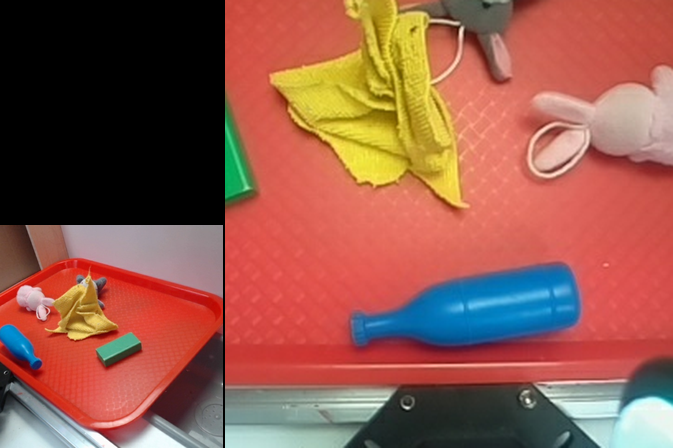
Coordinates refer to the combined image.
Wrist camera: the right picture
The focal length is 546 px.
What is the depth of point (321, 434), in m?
0.269
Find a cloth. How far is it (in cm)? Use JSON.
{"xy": [380, 98], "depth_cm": 26.0}
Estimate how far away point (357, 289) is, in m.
0.273
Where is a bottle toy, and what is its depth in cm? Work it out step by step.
Pixel: (474, 307)
Endpoints: (350, 332), (577, 293)
Apparent span = √((577 − 350)² + (332 − 293)²) = 230 px
Actual span ≈ 10.8 cm
Depth = focal length × actual span ÷ apparent span = 546 × 10.8 ÷ 230 = 25.6 cm
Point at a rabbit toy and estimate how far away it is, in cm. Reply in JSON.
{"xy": [649, 122], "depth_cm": 24.8}
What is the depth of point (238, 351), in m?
0.268
